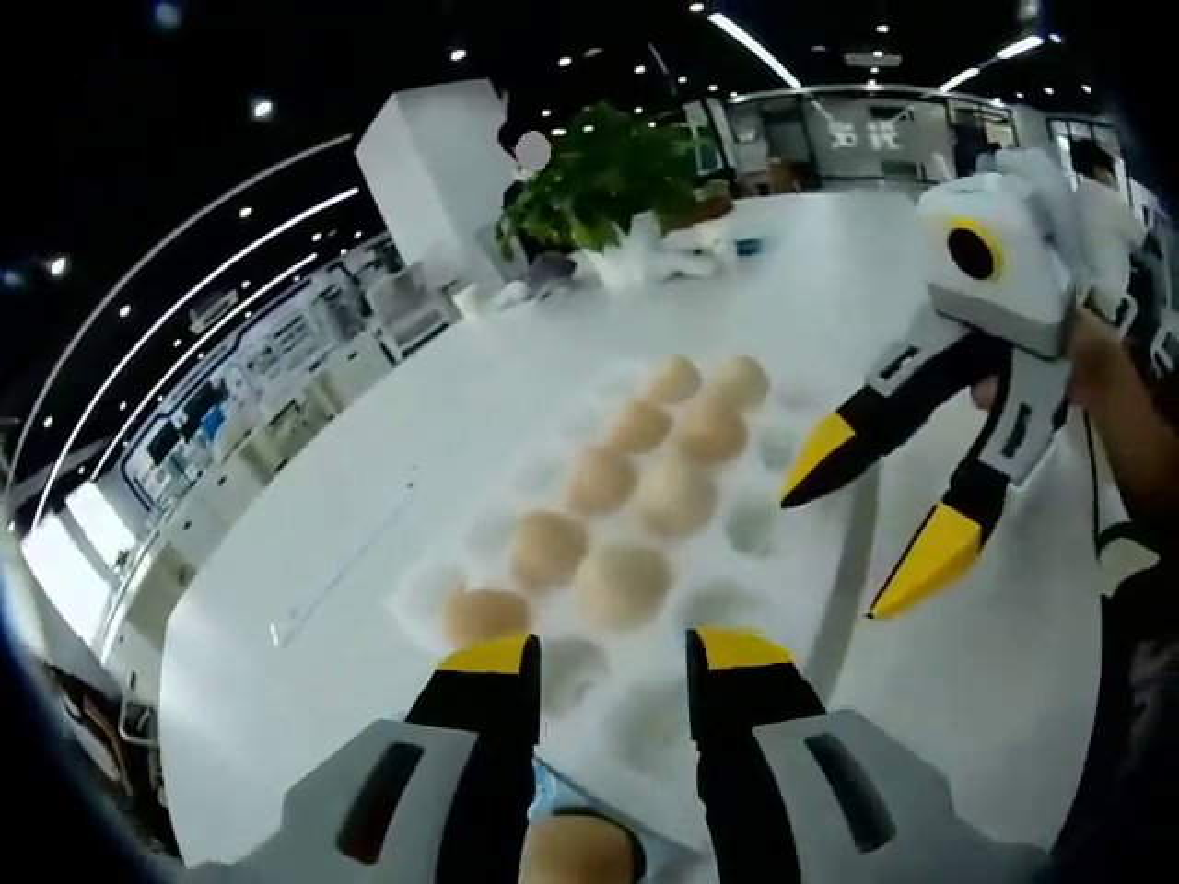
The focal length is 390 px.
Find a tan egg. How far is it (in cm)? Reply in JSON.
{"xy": [549, 542], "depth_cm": 19.2}
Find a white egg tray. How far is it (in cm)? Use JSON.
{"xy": [759, 569], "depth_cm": 15.9}
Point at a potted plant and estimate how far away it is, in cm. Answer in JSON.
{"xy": [616, 185], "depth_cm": 46.1}
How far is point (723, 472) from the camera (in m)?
0.207
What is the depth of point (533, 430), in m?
0.375
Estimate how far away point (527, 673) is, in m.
0.089
